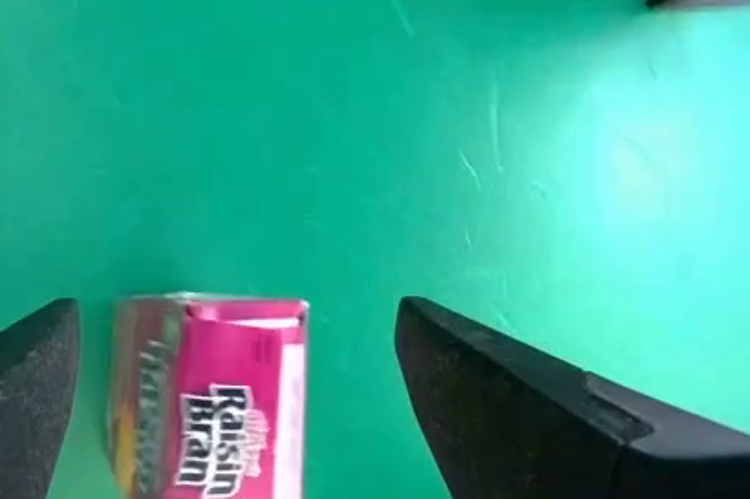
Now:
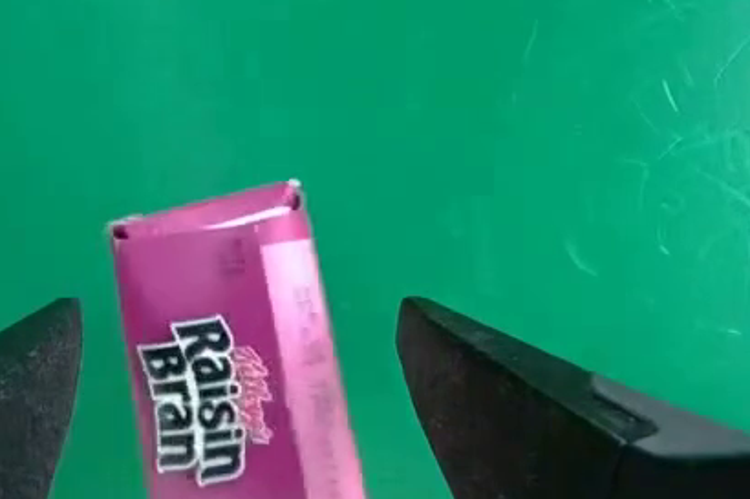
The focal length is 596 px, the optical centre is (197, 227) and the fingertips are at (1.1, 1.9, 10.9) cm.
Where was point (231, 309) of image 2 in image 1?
[255, 384]
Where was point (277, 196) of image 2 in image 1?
[292, 310]
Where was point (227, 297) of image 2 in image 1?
[253, 374]
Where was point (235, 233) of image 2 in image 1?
[268, 332]
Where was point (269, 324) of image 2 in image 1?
[276, 399]
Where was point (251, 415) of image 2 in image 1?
[250, 456]
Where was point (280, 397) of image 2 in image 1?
[271, 448]
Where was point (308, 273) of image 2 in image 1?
[301, 369]
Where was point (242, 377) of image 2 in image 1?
[250, 430]
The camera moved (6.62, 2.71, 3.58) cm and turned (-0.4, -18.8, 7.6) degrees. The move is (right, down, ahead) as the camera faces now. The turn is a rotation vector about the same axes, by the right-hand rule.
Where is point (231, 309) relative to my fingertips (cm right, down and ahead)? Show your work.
Match in image 1: (255, 384)
Lens distortion: small
With the camera's turn undone = (255, 384) rotated by (0.4, 18.8, -7.6) degrees = (489, 371)
Shift in x = 489 − 231 = 258 px
Pixels from centre = 489 − 197 = 292 px
Depth = (focal length × move right − pixels from centre × move ahead) / shift = (596 × 6.62 − 292 × 3.58) / 258 = (3945.52 − 1045.36) / 258 = 2900.16 / 258 = 11.2 cm
Right of the camera = (x − centre x) × depth / focal length = (231 − 197) × 11.2 / 596 = 0.6 cm
Down from the camera = (y − centre y) × depth / focal length = (309 − 227) × 11.2 / 596 = 1.5 cm
Offset = (right, down, depth) − fingertips = (0.6, 1.5, 11.2) − (1.1, 1.9, 10.9) = (-0.5, -0.4, 0.3) cm
Would the fingertips close on that exact spot? yes
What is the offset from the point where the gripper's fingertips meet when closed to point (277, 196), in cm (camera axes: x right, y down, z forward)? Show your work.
Match in image 1: (292, 310)
Lens distortion: small
With the camera's turn undone = (292, 310) rotated by (0.4, 18.8, -7.6) degrees = (523, 286)
Shift in x = 523 − 277 = 246 px
Pixels from centre = 523 − 197 = 326 px
Depth = (focal length × move right − pixels from centre × move ahead) / shift = (596 × 6.62 − 326 × 3.58) / 246 = (3945.52 − 1167.08) / 246 = 2778.44 / 246 = 11.3 cm
Right of the camera = (x − centre x) × depth / focal length = (277 − 197) × 11.3 / 596 = 1.5 cm
Down from the camera = (y − centre y) × depth / focal length = (196 − 227) × 11.3 / 596 = -0.6 cm
Offset = (right, down, depth) − fingertips = (1.5, -0.6, 11.3) − (1.1, 1.9, 10.9) = (0.4, -2.5, 0.4) cm
Would the fingertips close on that exact spot? no
